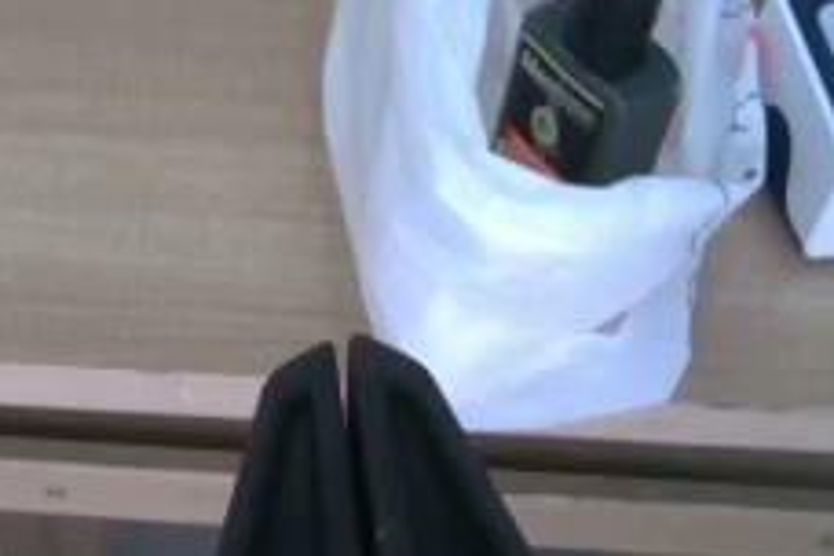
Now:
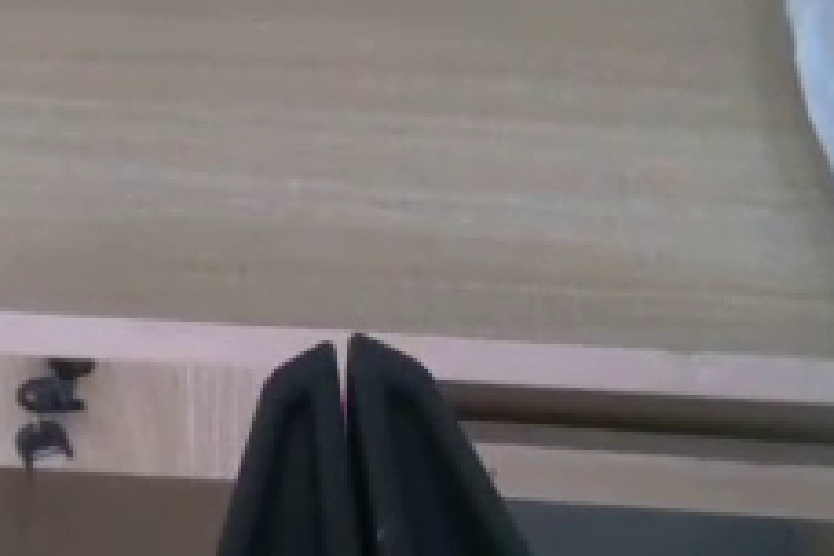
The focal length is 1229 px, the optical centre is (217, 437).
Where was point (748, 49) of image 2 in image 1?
[320, 62]
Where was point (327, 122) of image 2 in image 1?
out of view
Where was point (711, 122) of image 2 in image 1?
[259, 137]
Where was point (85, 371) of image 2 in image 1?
out of view
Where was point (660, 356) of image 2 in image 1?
[132, 375]
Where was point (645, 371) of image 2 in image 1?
[123, 390]
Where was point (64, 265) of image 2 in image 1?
out of view
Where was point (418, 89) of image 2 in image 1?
out of view
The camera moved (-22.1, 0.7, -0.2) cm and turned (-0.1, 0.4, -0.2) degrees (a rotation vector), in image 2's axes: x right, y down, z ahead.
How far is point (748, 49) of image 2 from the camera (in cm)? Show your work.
Match in image 1: (320, 62)
Lens distortion: small
With the camera's turn undone = (320, 62) rotated by (0.1, -0.4, 0.2) degrees = (313, 60)
Disparity in x = 313 - 748 = -435 px
Pixels from centre = 313 - 217 = 96 px
Depth = (focal length * move right - pixels from centre * move ahead) / disparity = (1229 * (-22.1) - 96 * (-0.2)) / (-435) = (-27160.9 - (-19.2)) / (-435) = -27141.7 / (-435) = 62.4 cm
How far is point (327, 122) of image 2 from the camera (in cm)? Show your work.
Match in image 1: out of view, so can't triangulate
Depth by eye ≈ 57.8 cm
